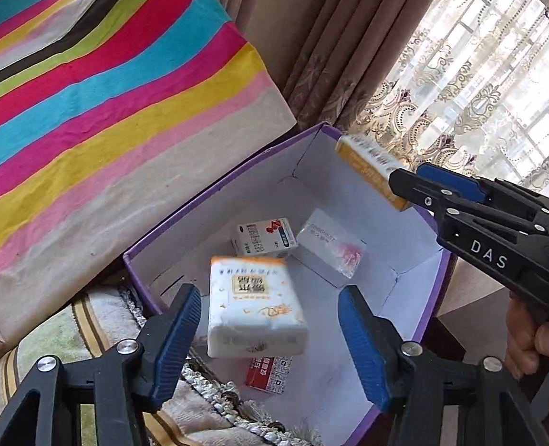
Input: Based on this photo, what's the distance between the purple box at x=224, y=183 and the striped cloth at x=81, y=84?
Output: 233 mm.
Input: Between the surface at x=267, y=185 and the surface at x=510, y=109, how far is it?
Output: 849 mm.
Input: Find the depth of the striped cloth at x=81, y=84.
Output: 276 mm.
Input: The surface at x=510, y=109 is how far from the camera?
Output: 650 mm.
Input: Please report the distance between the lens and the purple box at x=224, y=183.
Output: 273 mm.
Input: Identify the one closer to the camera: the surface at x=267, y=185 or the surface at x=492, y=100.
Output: The surface at x=267, y=185.
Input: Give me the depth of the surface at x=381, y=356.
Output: 75 mm.
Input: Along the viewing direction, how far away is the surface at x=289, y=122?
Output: 349 mm.
